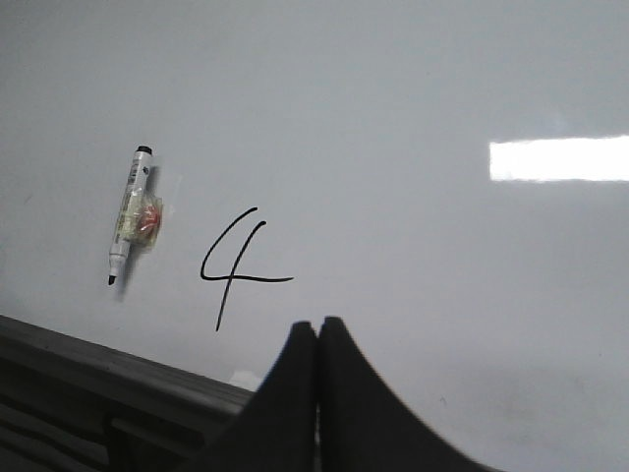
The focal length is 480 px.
**Question:** Out of point 223,345 and point 510,206, which one is the farther away?
Options: point 223,345 | point 510,206
**Answer:** point 223,345

**Question:** At what distance from the camera does point 608,239 appear?
Options: 27 cm | 17 cm
**Answer:** 27 cm

**Question:** point 442,277 vs point 171,401, which is further away
Options: point 171,401 | point 442,277
**Answer:** point 171,401

**Question:** What's the depth to point 307,156?
Options: 19 cm | 82 cm | 9 cm | 39 cm
**Answer:** 39 cm

**Question:** What distance is point 152,297 from the camera at?
Options: 41 cm | 82 cm | 20 cm | 10 cm
**Answer:** 41 cm

**Question:** need distance point 152,297 to point 608,239
Options: 34 cm | 57 cm
**Answer:** 34 cm

**Question:** Point 307,156 to point 510,206, how far?
Options: 9 cm | 5 cm | 16 cm
**Answer:** 16 cm

